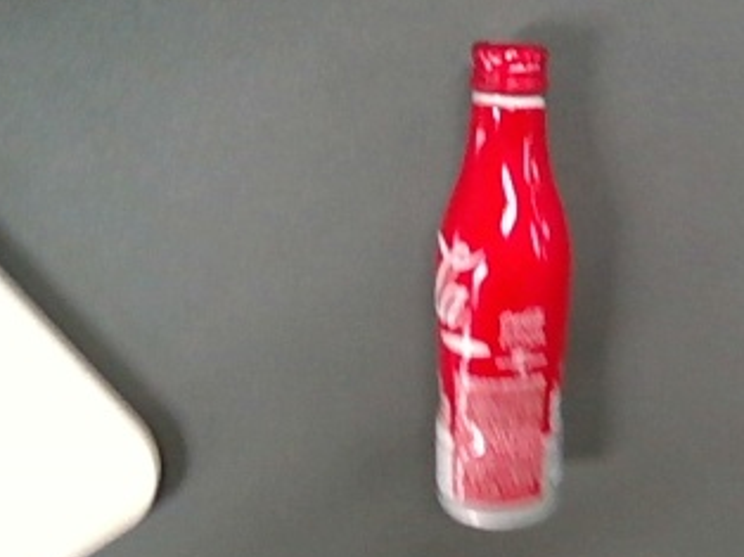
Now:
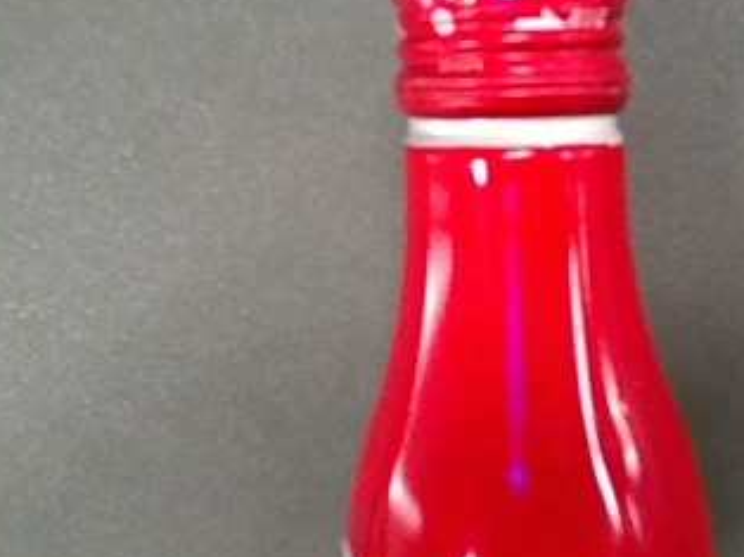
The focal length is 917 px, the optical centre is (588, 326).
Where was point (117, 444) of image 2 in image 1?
[335, 221]
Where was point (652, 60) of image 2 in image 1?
[554, 80]
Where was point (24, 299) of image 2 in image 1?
[303, 160]
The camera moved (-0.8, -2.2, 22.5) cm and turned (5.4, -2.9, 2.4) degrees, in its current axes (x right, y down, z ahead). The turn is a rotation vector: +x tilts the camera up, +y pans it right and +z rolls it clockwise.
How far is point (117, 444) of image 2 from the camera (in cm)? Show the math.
Same point in image 1: (335, 221)
Lens distortion: small
With the camera's turn undone = (335, 221) rotated by (-5.4, 2.9, -2.4) degrees = (383, 318)
Shift in x = 383 - 117 = 266 px
Pixels from centre = 383 - 588 = -205 px
Depth = (focal length × move right - pixels from centre × move ahead) / shift = (917 × (-0.8) - (-205) × 22.5) / 266 = (-733.6 - (-4612.5)) / 266 = 3878.9 / 266 = 14.6 cm
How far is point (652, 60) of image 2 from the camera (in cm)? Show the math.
Same point in image 1: (554, 80)
Lens distortion: small
With the camera's turn undone = (554, 80) rotated by (-5.4, 2.9, -2.4) degrees = (592, 171)
Shift in y = 171 - 60 = 111 px
Pixels from centre = 171 - 326 = -155 px
Depth = (focal length × move down - pixels from centre × move ahead) / shift = (917 × (-2.2) - (-155) × 22.5) / 111 = (-2017.4 - (-3487.5)) / 111 = 1470.1 / 111 = 13.2 cm
